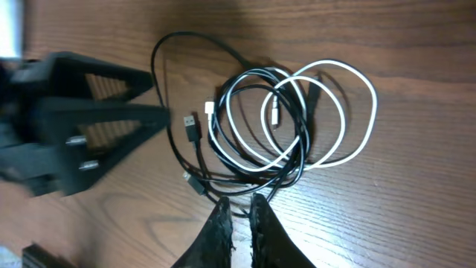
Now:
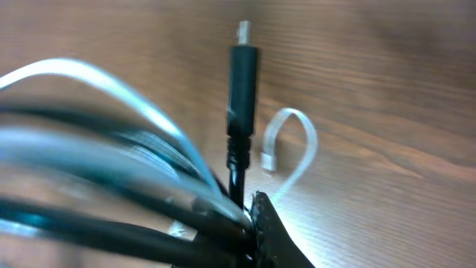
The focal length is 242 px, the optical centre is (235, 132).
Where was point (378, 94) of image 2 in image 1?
[309, 23]
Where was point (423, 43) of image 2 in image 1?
out of view
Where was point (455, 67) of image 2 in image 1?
out of view
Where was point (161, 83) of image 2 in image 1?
[122, 56]
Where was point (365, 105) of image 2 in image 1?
[299, 37]
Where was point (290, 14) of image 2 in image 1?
out of view
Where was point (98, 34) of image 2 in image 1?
[61, 21]
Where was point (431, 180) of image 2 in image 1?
[363, 96]
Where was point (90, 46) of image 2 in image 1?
[57, 34]
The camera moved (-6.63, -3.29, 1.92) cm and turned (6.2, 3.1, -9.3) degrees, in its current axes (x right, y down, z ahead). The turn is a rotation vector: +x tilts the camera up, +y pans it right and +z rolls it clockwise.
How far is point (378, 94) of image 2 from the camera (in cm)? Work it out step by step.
Match in image 1: (309, 23)
Lens distortion: small
With the camera's turn undone = (309, 23) rotated by (-6.2, -3.1, 9.3) degrees = (306, 66)
Parallax in x = 306 - 378 = -72 px
Pixels from centre = 306 - 235 = 71 px
Depth = (focal length * move right - pixels from centre * move ahead) / parallax = (242 * (-6.63) - 71 * 1.92) / (-72) = (-1604.46 - 136.32) / (-72) = -1740.78 / (-72) = 24.2 cm
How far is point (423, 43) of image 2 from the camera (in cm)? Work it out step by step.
Match in image 1: out of view, so can't triangulate
Depth by eye: about 22.9 cm
